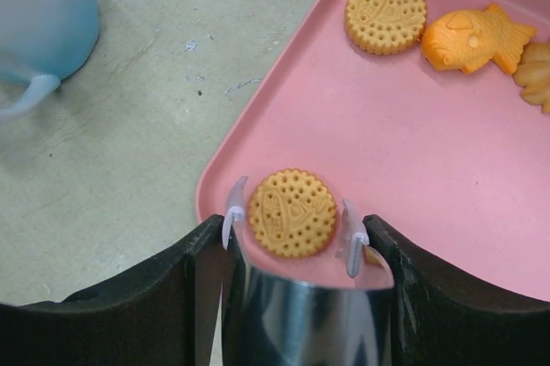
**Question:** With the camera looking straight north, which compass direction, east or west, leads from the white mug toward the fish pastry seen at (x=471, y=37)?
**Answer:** East

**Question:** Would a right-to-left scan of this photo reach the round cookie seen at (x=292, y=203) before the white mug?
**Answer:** Yes

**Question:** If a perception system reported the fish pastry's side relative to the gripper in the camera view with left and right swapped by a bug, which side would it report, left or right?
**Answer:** Left

